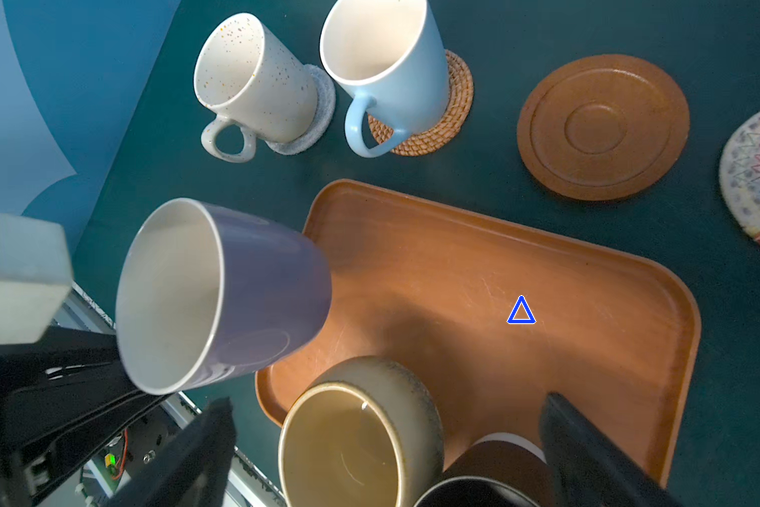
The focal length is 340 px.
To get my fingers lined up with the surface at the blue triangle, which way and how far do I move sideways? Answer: right by 10.8 cm
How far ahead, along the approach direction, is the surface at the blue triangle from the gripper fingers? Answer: 13.7 cm
